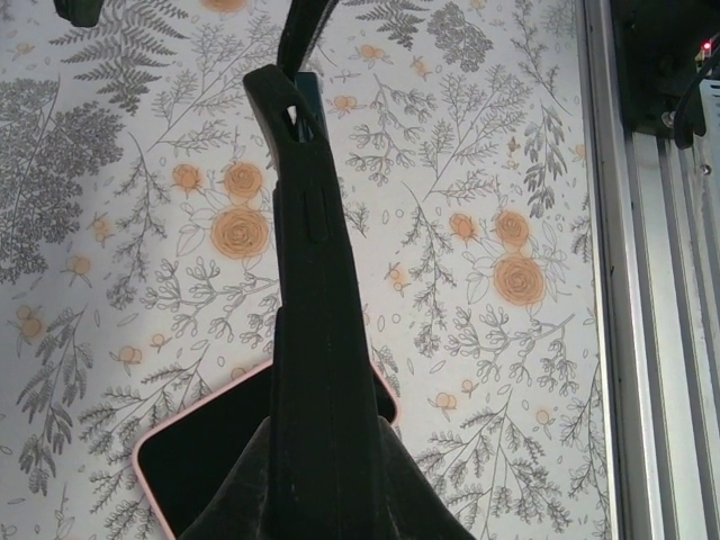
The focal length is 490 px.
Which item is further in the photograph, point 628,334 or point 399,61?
point 399,61

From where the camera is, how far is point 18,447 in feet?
0.85

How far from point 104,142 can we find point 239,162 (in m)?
0.10

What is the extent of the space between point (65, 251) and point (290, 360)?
29.3 cm

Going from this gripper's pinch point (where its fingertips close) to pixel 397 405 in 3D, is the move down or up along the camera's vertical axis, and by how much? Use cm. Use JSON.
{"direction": "down", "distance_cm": 5.3}

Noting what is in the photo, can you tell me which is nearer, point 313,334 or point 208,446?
point 313,334

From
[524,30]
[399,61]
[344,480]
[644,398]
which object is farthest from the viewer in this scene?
[524,30]

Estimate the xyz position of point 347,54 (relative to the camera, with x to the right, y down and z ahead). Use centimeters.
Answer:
(-1.1, -17.7, 39.8)

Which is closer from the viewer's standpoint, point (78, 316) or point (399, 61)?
point (78, 316)

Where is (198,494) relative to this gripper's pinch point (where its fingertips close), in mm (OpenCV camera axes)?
(-83, 91, 168)

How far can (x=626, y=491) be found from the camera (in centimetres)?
33.2

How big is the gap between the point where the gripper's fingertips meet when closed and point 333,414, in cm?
3.3

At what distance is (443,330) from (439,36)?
0.846 feet

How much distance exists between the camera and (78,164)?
319 mm

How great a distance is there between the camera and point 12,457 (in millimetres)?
257

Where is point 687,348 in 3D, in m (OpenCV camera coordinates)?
(0.238, 0.057, 0.375)

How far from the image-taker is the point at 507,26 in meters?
0.45

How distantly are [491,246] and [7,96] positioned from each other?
36.6 cm

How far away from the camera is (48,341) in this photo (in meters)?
0.28

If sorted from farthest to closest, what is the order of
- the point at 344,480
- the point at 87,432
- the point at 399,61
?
the point at 399,61
the point at 87,432
the point at 344,480

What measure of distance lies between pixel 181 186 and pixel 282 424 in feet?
0.98

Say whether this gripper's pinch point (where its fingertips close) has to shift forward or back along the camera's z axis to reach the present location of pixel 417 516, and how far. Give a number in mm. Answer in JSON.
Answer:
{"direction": "back", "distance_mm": 37}

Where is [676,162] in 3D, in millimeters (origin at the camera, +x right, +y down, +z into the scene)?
(265, -90, 431)

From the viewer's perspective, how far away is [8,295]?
28.3 cm

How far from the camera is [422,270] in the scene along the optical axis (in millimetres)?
351

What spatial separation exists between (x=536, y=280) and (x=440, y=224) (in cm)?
8.1

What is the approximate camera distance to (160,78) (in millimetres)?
354
